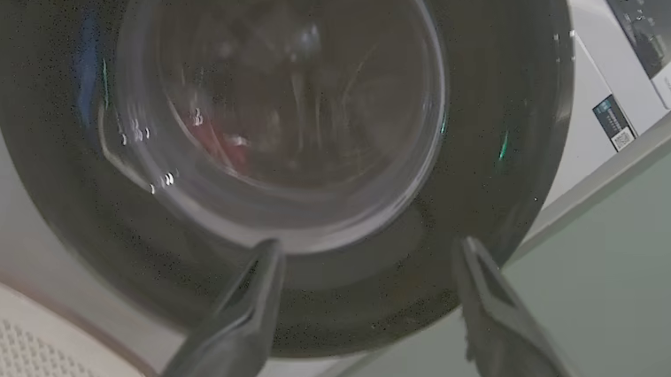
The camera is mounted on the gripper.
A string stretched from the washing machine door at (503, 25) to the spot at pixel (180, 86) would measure 0.314 m.
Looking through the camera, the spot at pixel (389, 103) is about 0.445 m away.
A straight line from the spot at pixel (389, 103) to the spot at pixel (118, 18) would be 0.259 m long.
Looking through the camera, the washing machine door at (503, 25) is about 0.357 m away.
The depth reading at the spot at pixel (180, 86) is 0.456 m.
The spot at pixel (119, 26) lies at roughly 0.410 m from the camera.
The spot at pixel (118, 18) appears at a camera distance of 0.404 m.
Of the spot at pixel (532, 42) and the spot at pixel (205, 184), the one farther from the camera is the spot at pixel (205, 184).
